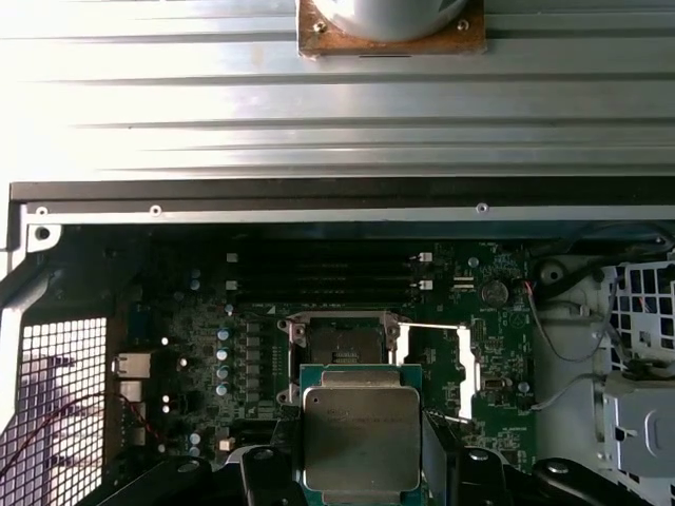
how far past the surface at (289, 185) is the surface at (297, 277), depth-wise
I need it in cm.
14.4 centimeters

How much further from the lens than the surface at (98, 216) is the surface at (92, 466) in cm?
9.4 centimeters

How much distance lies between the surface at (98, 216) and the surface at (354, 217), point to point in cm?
10.8 centimeters

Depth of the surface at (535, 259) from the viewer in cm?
33.5 centimeters

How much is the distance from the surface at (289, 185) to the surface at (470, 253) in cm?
19.2 centimeters

